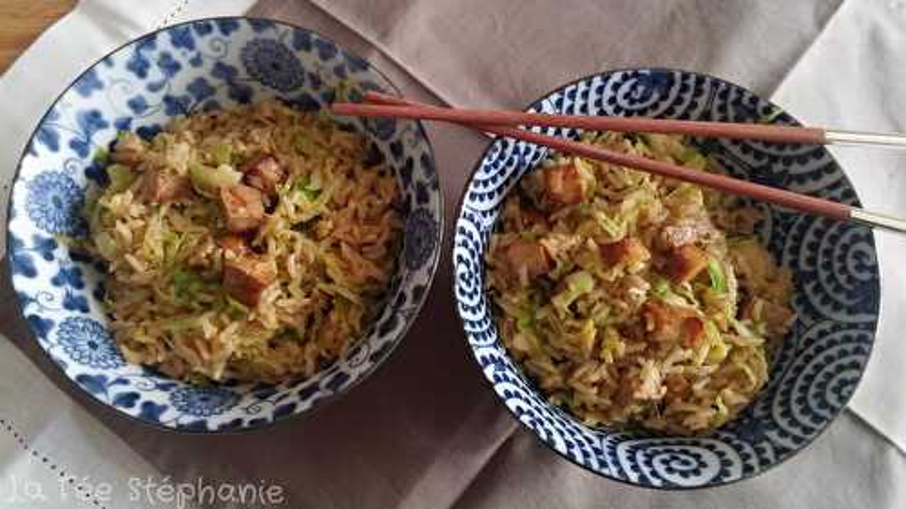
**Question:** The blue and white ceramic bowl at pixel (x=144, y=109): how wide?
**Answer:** 15.8 cm

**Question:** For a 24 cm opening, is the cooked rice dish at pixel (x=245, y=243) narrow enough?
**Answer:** yes

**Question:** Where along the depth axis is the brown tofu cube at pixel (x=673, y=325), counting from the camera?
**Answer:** 39.0 cm

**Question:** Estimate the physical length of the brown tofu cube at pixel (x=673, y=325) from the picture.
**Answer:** 2.3 cm

